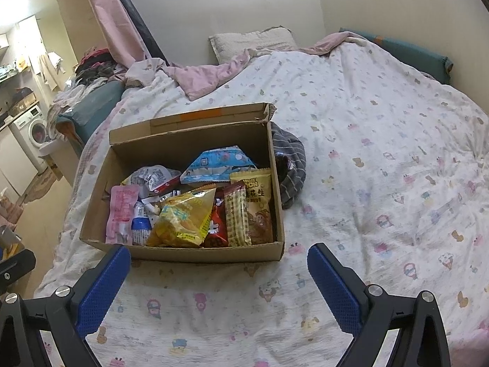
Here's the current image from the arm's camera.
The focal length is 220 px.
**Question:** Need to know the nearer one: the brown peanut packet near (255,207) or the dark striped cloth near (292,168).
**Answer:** The brown peanut packet.

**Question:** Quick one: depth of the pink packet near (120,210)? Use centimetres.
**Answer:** 32.3 centimetres.

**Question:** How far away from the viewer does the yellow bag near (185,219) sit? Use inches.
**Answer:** 10.0 inches.

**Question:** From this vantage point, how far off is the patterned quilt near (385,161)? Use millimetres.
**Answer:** 324 millimetres.

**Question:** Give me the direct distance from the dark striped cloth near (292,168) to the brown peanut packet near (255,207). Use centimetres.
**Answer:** 9.7 centimetres.

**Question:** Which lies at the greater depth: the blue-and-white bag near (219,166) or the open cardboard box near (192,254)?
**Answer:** The blue-and-white bag.

